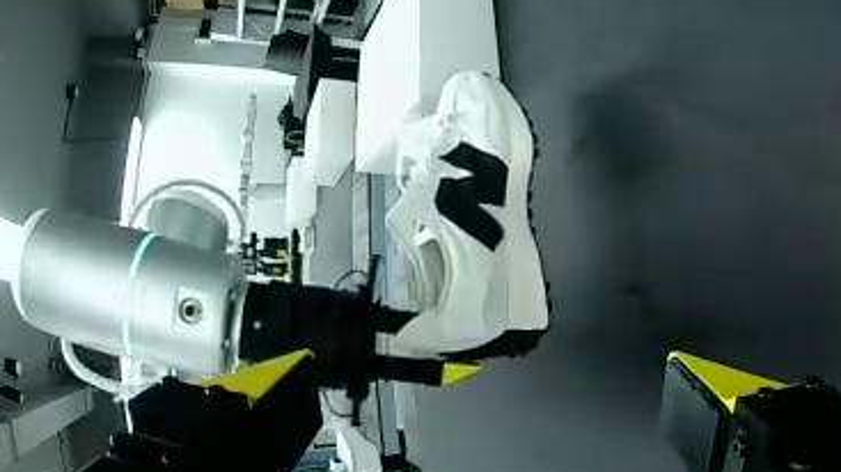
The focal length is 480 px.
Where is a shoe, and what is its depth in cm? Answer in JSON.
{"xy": [461, 230], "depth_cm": 38.8}
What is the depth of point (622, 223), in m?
0.498
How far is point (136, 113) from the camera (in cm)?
396.6
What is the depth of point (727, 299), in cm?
37.2
